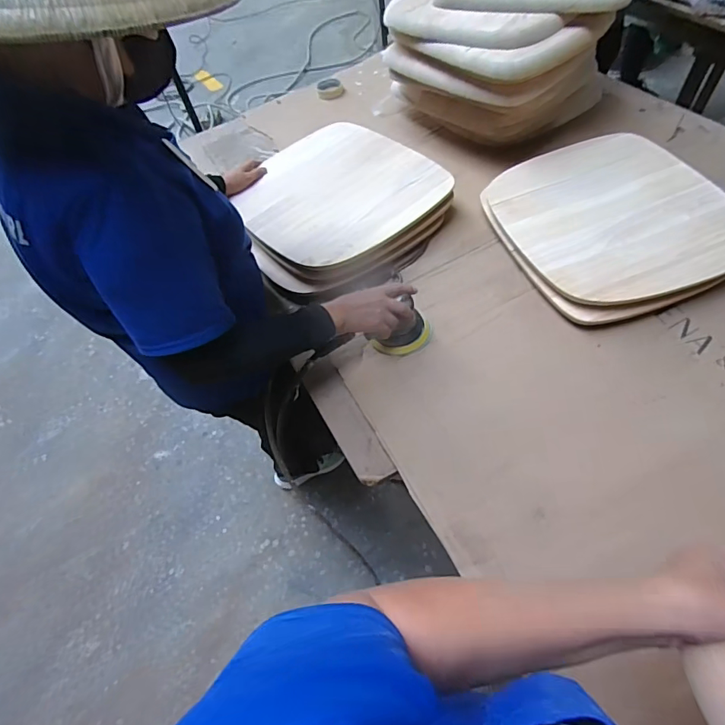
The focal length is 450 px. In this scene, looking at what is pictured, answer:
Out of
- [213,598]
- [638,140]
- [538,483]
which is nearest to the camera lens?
[538,483]

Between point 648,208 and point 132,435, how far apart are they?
5.813ft

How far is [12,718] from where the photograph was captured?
134.9cm

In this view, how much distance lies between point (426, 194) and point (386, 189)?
87 millimetres

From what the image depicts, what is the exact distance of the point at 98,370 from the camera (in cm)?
189.9

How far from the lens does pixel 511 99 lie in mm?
978

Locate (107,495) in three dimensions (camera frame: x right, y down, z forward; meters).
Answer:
(-0.905, 0.472, 1.636)

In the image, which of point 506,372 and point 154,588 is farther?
point 154,588

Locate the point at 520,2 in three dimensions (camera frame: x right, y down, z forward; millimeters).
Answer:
(335, -765, 930)

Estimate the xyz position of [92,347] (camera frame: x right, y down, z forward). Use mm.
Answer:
(-1168, -65, 1983)

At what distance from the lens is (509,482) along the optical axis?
26.45 inches

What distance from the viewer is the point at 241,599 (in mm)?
1370

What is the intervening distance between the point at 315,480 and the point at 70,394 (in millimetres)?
1147

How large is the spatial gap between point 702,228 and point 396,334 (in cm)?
61.1

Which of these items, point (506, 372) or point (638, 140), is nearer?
point (506, 372)

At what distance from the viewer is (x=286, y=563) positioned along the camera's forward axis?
4.614 feet

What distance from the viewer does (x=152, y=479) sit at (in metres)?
1.638

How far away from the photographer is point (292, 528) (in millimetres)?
1462

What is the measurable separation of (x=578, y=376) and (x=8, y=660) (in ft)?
5.846

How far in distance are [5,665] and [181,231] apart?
1594 millimetres

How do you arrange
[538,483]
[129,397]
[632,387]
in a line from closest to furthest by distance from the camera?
[538,483]
[632,387]
[129,397]

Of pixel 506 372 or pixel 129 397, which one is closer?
pixel 506 372

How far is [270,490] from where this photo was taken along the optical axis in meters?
1.546
